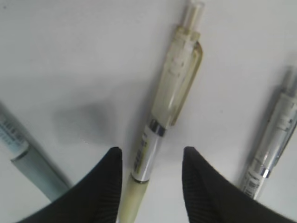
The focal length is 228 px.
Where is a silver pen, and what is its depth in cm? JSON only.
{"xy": [271, 144], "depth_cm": 12.2}
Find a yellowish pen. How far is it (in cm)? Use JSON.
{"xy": [162, 126], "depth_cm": 11.2}
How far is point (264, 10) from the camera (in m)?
0.097
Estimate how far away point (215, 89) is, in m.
0.114
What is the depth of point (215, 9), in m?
0.096
